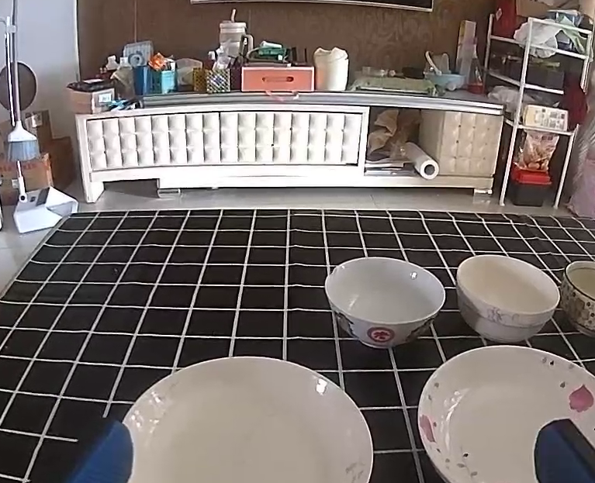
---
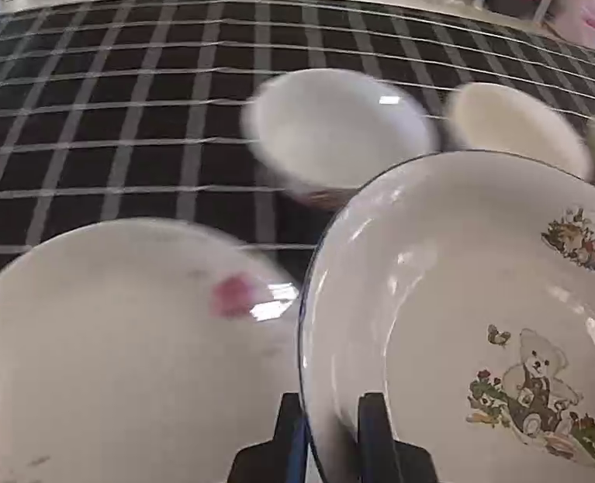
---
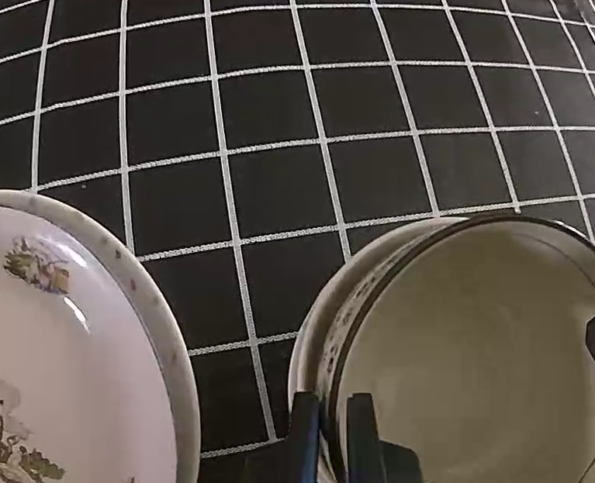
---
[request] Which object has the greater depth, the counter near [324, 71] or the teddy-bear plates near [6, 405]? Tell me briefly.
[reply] I think the counter.
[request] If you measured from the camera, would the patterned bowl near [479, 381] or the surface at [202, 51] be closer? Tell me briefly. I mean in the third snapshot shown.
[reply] That's the patterned bowl near [479, 381].
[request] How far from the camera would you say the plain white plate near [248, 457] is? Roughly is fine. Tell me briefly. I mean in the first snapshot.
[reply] About 0.33 m from the camera.
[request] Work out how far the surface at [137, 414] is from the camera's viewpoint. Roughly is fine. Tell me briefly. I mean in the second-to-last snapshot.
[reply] About 0.20 m.
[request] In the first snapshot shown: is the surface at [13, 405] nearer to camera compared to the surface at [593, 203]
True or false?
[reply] true
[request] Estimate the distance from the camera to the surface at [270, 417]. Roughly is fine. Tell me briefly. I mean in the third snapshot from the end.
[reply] Around 0.35 m.
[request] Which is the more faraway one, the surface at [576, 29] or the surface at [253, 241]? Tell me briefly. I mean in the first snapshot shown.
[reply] That's the surface at [576, 29].
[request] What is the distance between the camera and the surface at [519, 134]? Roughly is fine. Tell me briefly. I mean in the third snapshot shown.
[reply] Maybe 0.26 m.
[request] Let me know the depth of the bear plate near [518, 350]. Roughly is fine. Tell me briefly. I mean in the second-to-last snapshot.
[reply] Approximately 0.16 m.
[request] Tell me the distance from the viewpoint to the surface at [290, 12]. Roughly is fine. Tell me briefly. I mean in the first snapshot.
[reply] Its depth is about 1.93 m.
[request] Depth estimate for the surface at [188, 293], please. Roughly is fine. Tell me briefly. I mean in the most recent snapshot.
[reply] It's roughly 0.22 m from the lens.
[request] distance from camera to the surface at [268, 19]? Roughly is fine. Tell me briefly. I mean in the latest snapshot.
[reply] Roughly 0.26 m from the viewpoint.
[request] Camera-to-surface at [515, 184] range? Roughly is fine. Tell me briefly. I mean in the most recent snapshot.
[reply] Maybe 0.25 m.
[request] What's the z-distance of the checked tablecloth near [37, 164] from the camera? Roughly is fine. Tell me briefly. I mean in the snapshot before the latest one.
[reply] Maybe 0.31 m.
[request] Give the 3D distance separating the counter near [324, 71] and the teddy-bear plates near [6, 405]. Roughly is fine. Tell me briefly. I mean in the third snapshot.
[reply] Roughly 0.23 m.
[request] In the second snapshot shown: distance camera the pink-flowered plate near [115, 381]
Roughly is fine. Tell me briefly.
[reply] Roughly 0.21 m.
